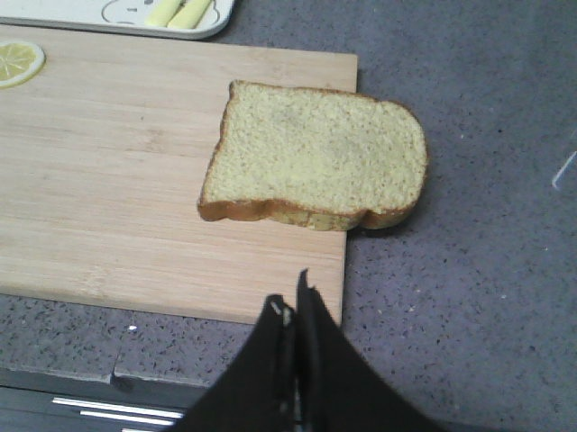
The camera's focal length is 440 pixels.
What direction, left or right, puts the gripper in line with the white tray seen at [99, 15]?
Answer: Looks like left.
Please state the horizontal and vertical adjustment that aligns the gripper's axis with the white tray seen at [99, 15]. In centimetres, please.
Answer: It's 18 centimetres left and 9 centimetres up.
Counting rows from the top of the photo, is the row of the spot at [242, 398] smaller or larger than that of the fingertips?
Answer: The row number is larger for the spot at [242, 398].
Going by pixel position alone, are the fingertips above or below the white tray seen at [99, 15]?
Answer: The fingertips appear below the white tray seen at [99, 15] in the photo.
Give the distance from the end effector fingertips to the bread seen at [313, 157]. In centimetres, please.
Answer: It's 19 centimetres.
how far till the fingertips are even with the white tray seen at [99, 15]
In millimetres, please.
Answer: Approximately 368 millimetres.
